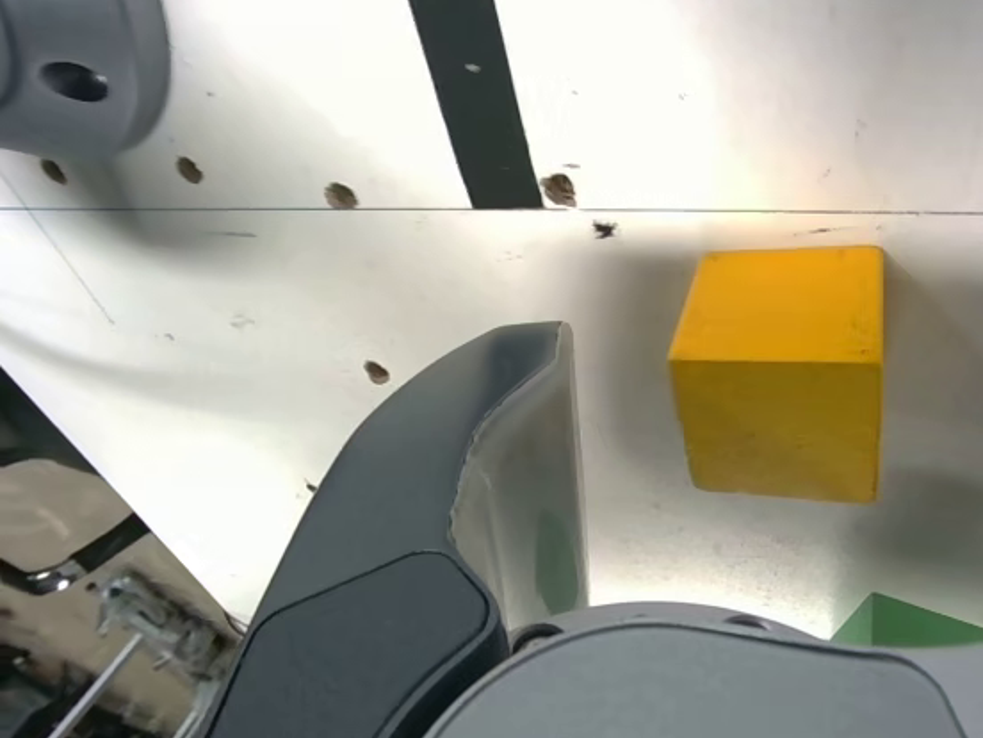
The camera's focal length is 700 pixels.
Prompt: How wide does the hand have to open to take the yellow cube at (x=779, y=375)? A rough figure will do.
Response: Maybe 4 cm.

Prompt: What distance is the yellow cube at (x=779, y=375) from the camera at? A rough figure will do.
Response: That's 13 cm.

